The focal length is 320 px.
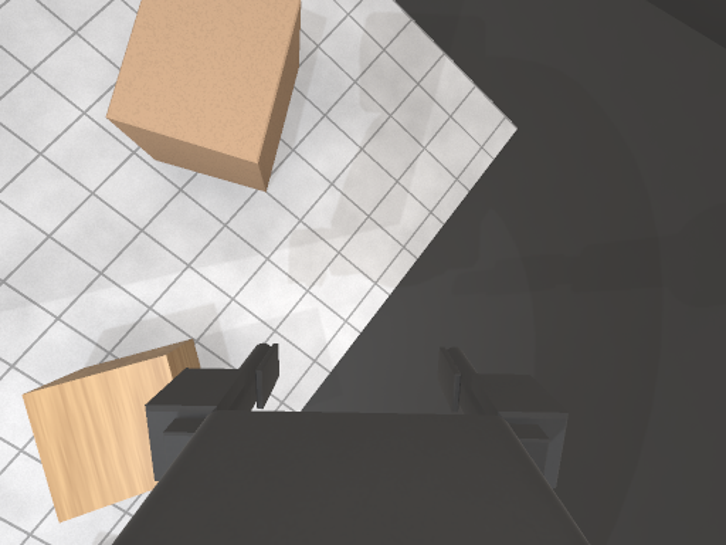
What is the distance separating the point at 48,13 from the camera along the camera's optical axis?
0.167 metres

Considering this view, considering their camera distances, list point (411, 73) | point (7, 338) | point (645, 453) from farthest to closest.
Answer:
point (645, 453)
point (411, 73)
point (7, 338)

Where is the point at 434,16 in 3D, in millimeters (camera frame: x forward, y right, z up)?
(216, 49, 174)

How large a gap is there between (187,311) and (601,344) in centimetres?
28.9

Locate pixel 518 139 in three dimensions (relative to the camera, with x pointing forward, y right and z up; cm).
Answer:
(22.9, 11.2, 9.5)

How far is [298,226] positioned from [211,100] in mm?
77

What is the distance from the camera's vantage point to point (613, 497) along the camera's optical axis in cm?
24.2

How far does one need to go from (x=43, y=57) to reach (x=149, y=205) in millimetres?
90

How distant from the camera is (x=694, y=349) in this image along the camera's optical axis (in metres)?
0.262

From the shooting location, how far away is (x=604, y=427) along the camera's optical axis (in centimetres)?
24.1

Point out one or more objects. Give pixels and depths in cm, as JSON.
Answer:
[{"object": "box", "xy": [210, 84], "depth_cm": 13.7}, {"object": "block", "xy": [101, 427], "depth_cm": 13.5}]

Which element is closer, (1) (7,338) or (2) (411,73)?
(1) (7,338)

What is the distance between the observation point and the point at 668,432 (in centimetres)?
25.5

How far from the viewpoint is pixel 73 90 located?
16.9 centimetres

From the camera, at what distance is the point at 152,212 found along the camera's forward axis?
176 millimetres

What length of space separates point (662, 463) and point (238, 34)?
405mm

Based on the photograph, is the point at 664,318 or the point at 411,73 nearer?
the point at 411,73

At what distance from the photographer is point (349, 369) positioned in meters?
0.199
